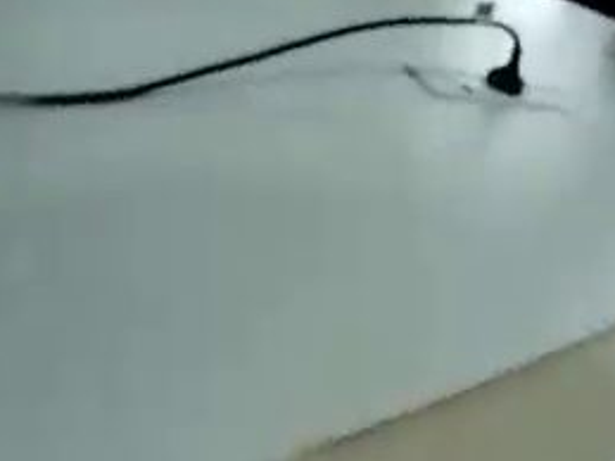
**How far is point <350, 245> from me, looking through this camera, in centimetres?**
About 22.3 centimetres

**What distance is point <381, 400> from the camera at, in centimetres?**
About 16.7 centimetres

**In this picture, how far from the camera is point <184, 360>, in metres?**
About 0.168 metres

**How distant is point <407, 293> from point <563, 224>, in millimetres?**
About 134 millimetres

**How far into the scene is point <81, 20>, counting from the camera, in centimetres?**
About 37.2 centimetres

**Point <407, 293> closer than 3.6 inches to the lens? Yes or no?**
No

